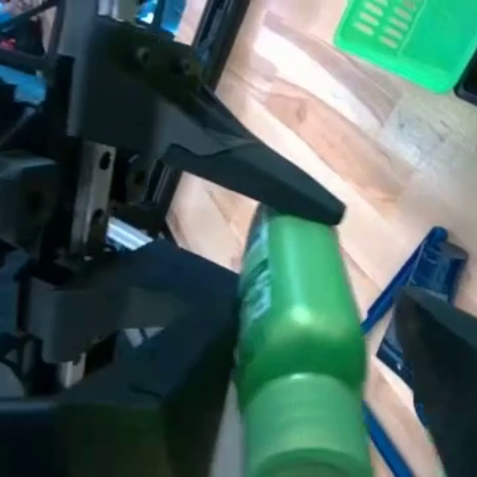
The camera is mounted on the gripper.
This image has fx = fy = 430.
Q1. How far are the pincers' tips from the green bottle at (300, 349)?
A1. Roughly 0.033 m.

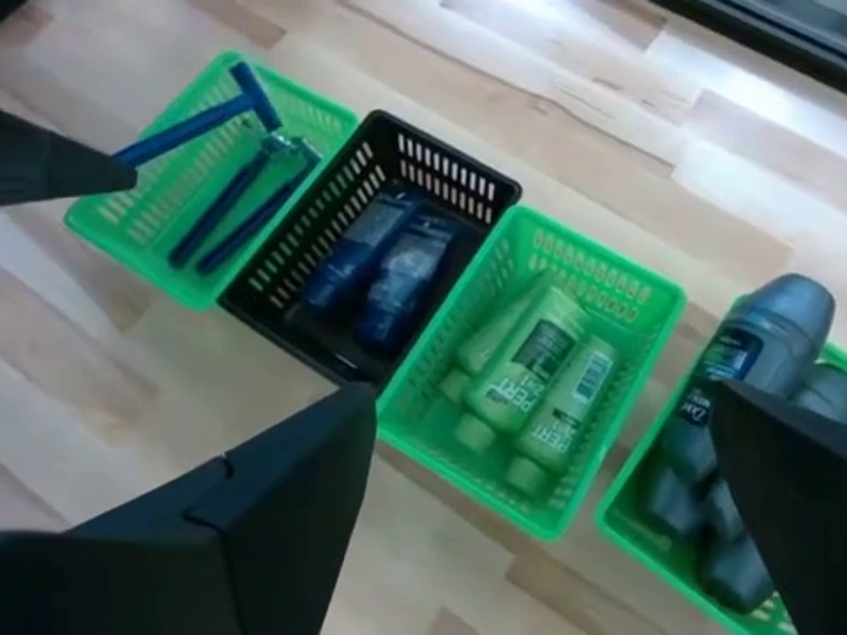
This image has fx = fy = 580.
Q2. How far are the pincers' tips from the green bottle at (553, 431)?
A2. Roughly 0.214 m.

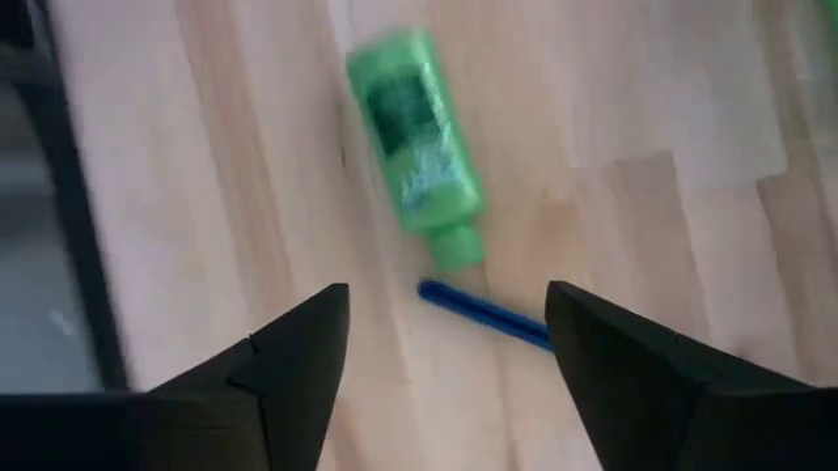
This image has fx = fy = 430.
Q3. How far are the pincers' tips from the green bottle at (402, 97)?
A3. Roughly 0.097 m.

